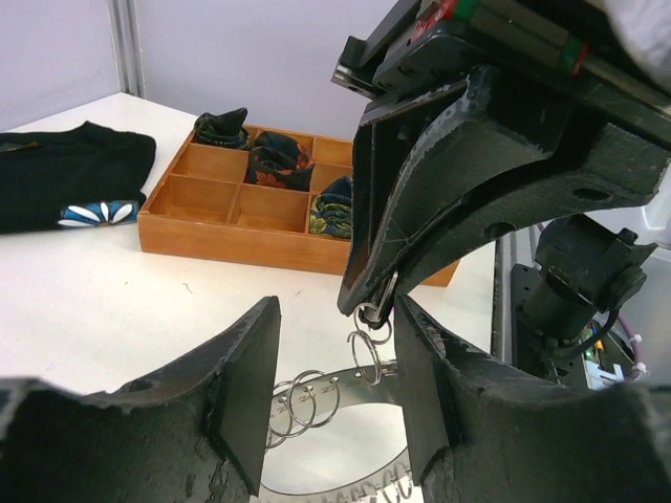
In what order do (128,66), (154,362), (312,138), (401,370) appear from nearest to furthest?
(401,370) → (154,362) → (312,138) → (128,66)

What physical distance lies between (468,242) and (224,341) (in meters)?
0.079

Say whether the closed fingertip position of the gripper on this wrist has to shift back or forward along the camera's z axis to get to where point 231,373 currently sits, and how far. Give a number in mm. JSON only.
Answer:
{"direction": "back", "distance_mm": 68}

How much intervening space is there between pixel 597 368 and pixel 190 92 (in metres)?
0.776

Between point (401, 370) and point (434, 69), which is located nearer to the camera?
point (434, 69)

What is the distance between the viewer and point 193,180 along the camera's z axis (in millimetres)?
477

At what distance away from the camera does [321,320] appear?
407 millimetres

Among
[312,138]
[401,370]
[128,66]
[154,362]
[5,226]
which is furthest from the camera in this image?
[128,66]

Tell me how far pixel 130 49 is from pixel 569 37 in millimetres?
856

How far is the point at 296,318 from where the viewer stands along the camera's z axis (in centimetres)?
40.4

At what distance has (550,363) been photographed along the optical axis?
15.96 inches

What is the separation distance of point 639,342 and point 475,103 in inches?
19.68

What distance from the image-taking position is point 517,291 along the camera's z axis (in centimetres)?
48.1

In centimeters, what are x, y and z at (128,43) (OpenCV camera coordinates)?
(-38.7, -37.6, 73.3)

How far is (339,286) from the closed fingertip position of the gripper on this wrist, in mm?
302

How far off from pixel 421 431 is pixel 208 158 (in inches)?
20.26

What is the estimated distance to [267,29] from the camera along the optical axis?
65.9 cm

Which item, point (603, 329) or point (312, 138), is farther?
point (312, 138)

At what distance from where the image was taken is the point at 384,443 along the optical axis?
1.049 ft

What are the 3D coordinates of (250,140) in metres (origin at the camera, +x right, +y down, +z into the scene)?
(-0.134, -0.160, 0.595)

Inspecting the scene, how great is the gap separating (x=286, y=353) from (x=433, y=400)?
0.300 metres

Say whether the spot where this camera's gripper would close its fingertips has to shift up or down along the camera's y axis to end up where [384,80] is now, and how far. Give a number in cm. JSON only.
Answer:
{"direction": "up", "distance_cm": 6.5}

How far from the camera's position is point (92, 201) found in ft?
1.449

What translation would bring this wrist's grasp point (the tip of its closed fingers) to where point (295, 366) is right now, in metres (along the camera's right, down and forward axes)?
(-0.039, 0.083, 0.212)

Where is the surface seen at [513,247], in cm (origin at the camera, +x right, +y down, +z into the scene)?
(23.9, -0.4, 57.0)

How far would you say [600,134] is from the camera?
3.19 inches

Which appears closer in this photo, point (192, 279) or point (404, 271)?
point (404, 271)
